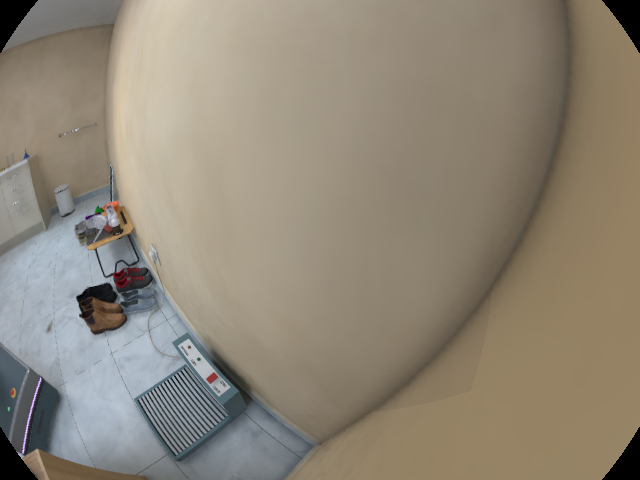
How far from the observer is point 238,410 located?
2.103 ft

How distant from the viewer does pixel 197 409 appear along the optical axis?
1.976 ft

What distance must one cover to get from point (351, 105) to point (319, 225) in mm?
109

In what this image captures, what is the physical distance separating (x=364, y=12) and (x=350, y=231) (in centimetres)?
18.4

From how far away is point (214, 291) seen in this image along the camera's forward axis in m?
0.457

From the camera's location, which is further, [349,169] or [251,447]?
[251,447]

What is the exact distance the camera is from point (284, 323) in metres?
0.315

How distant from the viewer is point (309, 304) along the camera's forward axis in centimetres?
26.0

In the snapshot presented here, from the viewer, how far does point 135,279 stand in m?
1.046

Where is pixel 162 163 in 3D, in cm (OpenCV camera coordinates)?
(-37.4, -18.2, 41.7)

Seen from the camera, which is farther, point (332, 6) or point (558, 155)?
point (332, 6)

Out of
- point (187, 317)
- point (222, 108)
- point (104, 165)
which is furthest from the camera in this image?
point (104, 165)

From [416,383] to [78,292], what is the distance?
1.922 m

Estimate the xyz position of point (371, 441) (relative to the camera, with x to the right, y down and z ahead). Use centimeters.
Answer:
(5.5, 21.5, 16.5)

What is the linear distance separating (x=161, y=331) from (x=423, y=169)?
130.7cm

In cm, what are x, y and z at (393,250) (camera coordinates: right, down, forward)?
(5.8, 0.8, 17.0)

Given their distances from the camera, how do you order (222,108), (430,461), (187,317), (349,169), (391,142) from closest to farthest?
(430,461) < (391,142) < (349,169) < (222,108) < (187,317)

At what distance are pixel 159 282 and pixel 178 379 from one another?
617mm

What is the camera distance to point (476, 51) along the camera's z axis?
0.078 m

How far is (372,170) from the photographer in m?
0.156

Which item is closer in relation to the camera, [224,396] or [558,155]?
[558,155]

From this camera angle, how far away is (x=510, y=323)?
0.079m

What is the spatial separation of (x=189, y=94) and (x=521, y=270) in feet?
1.461
